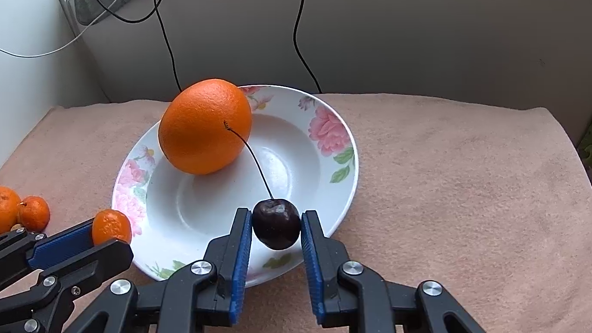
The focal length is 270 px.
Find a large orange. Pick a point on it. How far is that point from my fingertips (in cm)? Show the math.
Where the fingertips would meet: at (275, 224), depth ≈ 12.9 cm
Large orange: at (195, 141), depth ≈ 17.1 cm
Forward = object depth - fingertip depth = 17.1 - 12.9 = 4.2 cm
Right of the fingertips ≈ -5.3 cm
Down from the fingertips ≈ -4.3 cm
Total distance = √(forward² + right² + down²) = √(4.2² + (-5.3)² + (-4.3)²) = 8.0 cm
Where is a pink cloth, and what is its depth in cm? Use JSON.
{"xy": [473, 198], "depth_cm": 15.2}
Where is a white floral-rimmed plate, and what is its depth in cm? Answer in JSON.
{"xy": [305, 151], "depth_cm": 19.5}
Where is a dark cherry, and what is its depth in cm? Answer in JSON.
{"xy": [274, 217], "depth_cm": 11.4}
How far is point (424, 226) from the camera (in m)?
0.149
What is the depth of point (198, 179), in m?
0.208
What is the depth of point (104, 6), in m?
0.366
